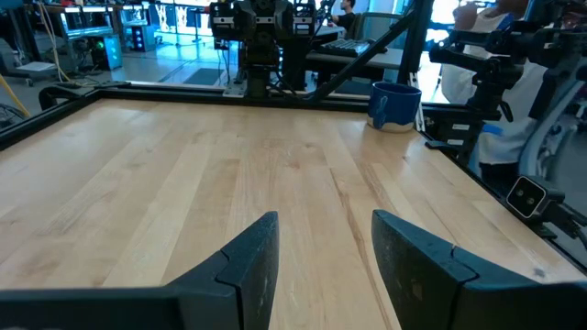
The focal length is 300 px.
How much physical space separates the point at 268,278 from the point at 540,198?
1.327 ft

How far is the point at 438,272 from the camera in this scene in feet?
0.214

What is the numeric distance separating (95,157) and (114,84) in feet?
1.238

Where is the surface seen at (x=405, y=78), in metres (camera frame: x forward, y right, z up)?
(0.722, 0.268, 0.220)

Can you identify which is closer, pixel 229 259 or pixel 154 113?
pixel 229 259

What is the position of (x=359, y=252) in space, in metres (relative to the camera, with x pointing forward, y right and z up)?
(0.301, 0.064, -0.085)

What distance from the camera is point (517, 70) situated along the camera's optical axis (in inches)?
26.46

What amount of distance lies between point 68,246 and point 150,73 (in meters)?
3.575

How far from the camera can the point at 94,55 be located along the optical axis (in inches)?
141.16

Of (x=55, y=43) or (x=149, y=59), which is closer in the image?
(x=55, y=43)

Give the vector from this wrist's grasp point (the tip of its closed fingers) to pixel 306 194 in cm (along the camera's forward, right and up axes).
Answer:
(28.2, 0.4, -1.6)

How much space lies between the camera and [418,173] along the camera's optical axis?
18.61 inches

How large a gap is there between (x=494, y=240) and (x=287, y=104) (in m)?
0.524

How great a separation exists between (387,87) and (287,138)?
0.268 m

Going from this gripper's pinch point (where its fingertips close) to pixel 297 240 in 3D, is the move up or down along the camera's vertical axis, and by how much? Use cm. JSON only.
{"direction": "down", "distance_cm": 5.6}

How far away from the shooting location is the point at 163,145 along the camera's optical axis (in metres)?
0.490

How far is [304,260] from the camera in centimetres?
28.5

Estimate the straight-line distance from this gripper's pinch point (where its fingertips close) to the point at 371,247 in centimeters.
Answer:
22.1

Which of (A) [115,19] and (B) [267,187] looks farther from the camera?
(A) [115,19]

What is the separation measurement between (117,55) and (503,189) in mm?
4372

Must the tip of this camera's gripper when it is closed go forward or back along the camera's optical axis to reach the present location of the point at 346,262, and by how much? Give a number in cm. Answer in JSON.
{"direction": "forward", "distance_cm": 17.7}

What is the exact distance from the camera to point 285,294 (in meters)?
0.249

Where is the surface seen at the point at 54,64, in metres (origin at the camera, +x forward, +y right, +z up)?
(3.465, -2.848, 1.227)

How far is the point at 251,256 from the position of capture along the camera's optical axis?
0.071m

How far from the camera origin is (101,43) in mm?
3525

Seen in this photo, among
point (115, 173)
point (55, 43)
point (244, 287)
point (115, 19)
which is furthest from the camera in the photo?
point (115, 19)

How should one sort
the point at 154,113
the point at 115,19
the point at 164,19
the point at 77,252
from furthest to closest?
the point at 164,19, the point at 115,19, the point at 154,113, the point at 77,252
